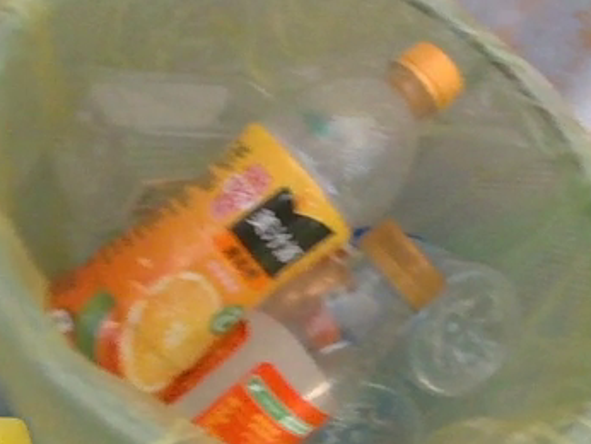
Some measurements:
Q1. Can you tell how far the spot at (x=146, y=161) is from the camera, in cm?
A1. Around 30.8 cm

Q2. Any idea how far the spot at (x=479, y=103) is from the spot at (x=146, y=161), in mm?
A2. Around 167 mm

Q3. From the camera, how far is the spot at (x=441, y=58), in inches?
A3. Around 11.0 in

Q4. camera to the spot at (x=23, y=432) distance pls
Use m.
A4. Around 0.099 m

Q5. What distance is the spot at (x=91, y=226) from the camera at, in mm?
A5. Around 321 mm

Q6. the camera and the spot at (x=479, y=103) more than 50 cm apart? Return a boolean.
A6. False

